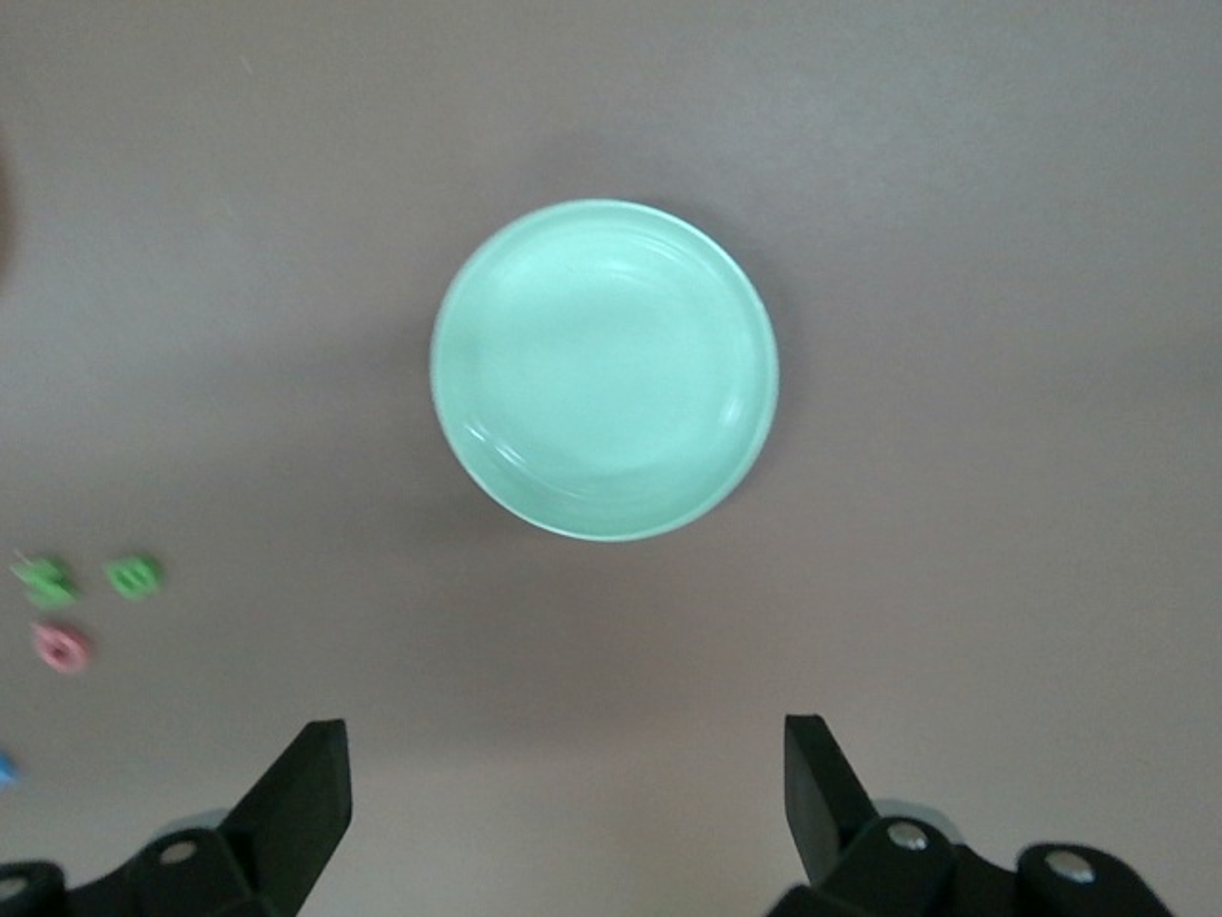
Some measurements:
[request] Before the grasp: does the pale mint green round plate fit within a 4.2 inches grip aperture? Reply YES or NO.
[reply] NO
